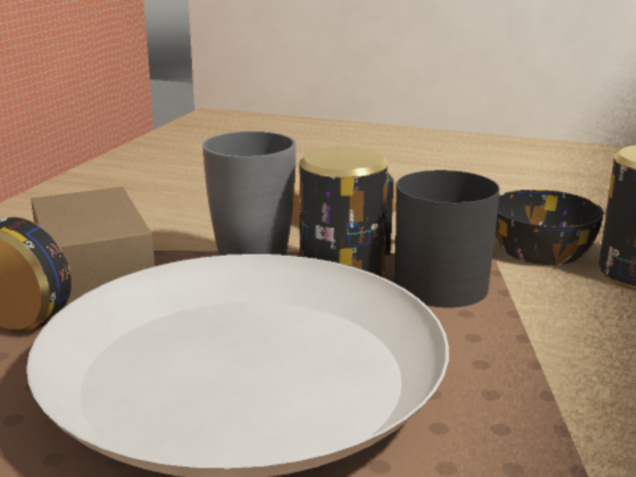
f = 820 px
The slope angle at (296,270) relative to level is 51°.
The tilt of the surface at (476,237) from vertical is 1°.
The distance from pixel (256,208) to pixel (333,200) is 7 cm.
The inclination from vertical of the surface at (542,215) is 21°.
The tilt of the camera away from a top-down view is 67°.
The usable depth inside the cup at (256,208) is 11 cm.
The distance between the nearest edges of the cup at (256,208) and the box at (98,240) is 5 cm.
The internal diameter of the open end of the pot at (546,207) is 10 cm.
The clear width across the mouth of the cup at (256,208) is 7 cm.
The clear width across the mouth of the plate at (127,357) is 27 cm.
